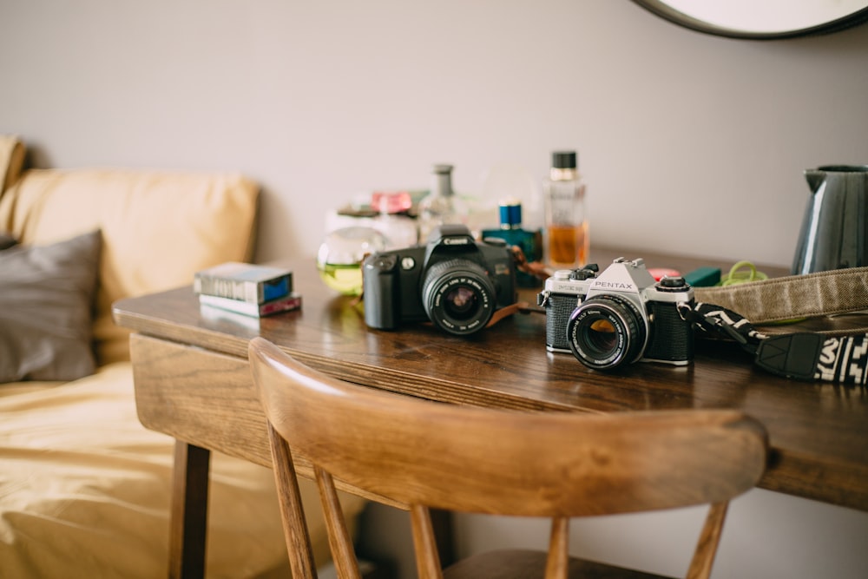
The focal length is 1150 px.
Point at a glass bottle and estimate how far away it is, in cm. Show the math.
Location: (565, 213)
Endpoints: (562, 151), (567, 267)
Span in the image = √((567 − 562)² + (267 − 151)²) = 116 px
Real span ≈ 12.5 cm
Distance = focal length × real span ÷ span in the image = 1150 × 12.5 ÷ 116 = 123.9 cm
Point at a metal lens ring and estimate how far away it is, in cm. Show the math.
Location: (607, 332)
Endpoints: (567, 332), (647, 332)
Span in the image = 647 − 567 = 80 px
Real span ≈ 6.5 cm
Distance = focal length × real span ÷ span in the image = 1150 × 6.5 ÷ 80 = 93.4 cm
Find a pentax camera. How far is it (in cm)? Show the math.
Location: (617, 315)
Endpoints: (537, 303), (692, 325)
Span in the image = √((692 − 537)² + (325 − 303)²) = 157 px
Real span ≈ 12.9 cm
Distance = focal length × real span ÷ span in the image = 1150 × 12.9 ÷ 157 = 94.5 cm
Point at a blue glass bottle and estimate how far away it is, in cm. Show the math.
Location: (518, 239)
Endpoints: (503, 201), (537, 286)
Span in the image = √((537 − 503)² + (286 − 201)²) = 92 px
Real span ≈ 9.6 cm
Distance = focal length × real span ÷ span in the image = 1150 × 9.6 ÷ 92 = 120.0 cm
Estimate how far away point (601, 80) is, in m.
1.343
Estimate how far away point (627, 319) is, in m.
0.924
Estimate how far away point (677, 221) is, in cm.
132.5
